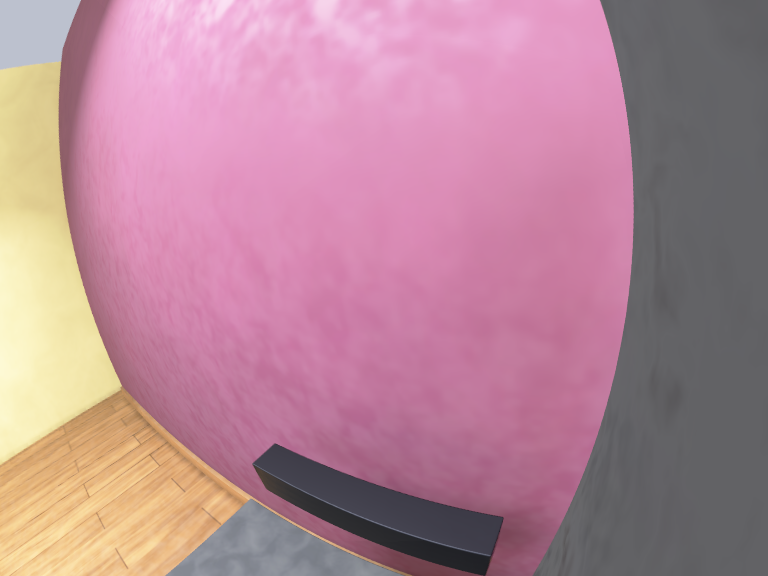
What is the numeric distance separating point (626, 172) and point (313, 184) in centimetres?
32.4

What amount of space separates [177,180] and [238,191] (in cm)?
20.1

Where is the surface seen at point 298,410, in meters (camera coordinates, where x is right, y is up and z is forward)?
(-0.152, -0.218, 0.534)

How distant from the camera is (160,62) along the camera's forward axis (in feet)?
1.416

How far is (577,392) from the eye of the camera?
11.32 inches

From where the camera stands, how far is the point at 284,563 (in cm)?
34.3

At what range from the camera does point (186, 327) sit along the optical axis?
0.662 metres

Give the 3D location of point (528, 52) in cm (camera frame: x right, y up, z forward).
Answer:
(12.4, 20.3, 20.6)

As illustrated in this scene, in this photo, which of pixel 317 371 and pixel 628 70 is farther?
pixel 317 371

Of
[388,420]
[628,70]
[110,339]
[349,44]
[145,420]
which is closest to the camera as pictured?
[628,70]

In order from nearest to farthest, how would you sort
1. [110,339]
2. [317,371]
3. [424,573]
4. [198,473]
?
1. [317,371]
2. [424,573]
3. [198,473]
4. [110,339]

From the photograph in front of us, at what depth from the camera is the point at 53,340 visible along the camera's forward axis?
1.369 meters

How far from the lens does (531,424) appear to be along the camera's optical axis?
32.6 centimetres

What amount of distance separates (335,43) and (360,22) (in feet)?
0.123

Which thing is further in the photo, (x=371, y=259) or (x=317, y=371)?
(x=317, y=371)

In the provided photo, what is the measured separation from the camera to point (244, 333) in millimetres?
532

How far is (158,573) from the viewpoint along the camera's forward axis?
61.3 centimetres

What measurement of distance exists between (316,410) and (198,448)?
37.66 inches

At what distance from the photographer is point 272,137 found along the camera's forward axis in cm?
36.2

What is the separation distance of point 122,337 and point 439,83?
5.222 feet

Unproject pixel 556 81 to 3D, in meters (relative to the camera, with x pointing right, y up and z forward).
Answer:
(0.145, 0.174, 0.206)

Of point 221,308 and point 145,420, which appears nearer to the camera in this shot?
point 221,308

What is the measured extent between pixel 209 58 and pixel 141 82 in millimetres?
319
